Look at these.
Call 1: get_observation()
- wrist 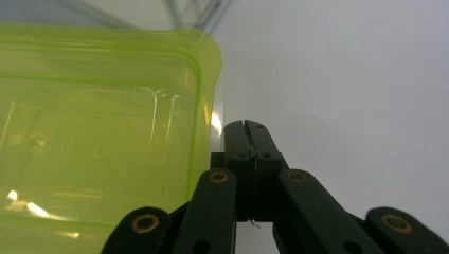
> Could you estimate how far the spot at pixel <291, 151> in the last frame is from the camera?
~143 millimeters
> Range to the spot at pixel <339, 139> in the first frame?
~143 millimeters
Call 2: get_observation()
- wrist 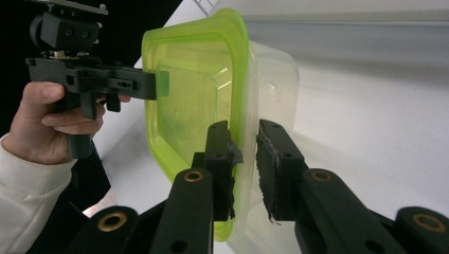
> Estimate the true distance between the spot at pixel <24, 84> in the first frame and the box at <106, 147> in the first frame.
~78 millimeters
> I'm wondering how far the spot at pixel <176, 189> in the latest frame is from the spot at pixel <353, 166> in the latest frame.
~133 millimeters
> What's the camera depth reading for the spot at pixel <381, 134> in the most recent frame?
~150 millimeters
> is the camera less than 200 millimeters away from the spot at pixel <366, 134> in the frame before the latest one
yep
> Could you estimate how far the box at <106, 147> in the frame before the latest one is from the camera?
~155 millimeters
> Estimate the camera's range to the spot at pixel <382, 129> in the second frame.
~152 millimeters
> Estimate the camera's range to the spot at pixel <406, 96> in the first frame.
~146 millimeters
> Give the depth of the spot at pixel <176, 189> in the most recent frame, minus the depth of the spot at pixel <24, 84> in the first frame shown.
-100 millimeters
